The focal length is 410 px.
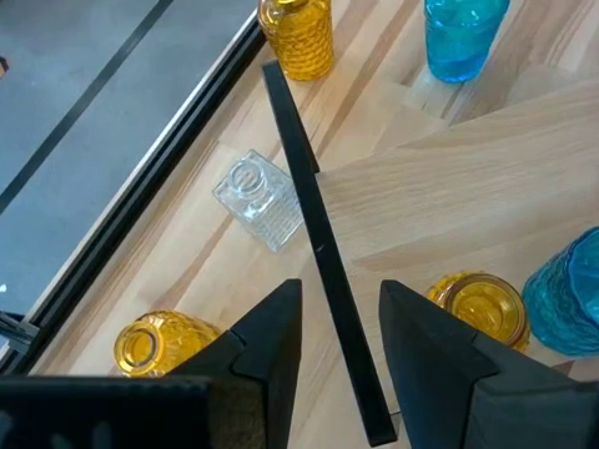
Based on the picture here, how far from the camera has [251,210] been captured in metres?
0.321

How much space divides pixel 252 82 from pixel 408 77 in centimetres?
17.4

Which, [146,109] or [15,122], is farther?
[15,122]

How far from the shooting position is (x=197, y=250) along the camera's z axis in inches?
15.76

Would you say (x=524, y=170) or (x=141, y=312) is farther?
(x=141, y=312)

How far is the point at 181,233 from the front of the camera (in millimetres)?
412

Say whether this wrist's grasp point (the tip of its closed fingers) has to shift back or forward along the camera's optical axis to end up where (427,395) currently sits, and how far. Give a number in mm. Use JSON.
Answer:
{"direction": "back", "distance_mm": 35}

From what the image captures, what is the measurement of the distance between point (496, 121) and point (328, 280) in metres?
0.243

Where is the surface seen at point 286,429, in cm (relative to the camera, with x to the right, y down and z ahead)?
(-0.2, 3.9, 7.7)

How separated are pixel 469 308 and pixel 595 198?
188 millimetres

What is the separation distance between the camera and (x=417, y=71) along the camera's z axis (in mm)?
421

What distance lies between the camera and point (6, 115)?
1826 mm

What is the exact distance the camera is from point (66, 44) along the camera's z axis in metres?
1.933

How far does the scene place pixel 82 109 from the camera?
1.738 metres

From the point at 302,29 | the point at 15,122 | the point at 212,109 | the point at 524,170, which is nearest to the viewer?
the point at 524,170

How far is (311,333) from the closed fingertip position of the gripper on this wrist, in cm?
24.8

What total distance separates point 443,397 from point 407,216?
26.1cm

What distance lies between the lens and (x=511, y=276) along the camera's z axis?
0.936ft

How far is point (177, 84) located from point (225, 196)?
59.54 inches

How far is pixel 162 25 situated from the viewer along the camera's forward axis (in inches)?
72.09

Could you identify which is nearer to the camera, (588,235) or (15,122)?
(588,235)

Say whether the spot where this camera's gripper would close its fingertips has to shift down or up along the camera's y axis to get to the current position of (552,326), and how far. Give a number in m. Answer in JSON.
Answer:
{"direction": "down", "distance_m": 0.041}

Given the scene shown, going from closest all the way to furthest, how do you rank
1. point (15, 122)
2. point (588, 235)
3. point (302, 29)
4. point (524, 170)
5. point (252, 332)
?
point (252, 332)
point (588, 235)
point (524, 170)
point (302, 29)
point (15, 122)

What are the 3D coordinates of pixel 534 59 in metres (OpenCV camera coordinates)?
(0.235, -0.165, 0.396)

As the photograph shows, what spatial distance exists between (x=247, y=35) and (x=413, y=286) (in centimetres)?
35.1

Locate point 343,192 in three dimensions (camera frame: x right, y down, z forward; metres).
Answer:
(0.037, -0.027, 0.339)

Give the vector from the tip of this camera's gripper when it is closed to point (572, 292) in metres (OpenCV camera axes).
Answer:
(0.127, 0.015, 0.092)
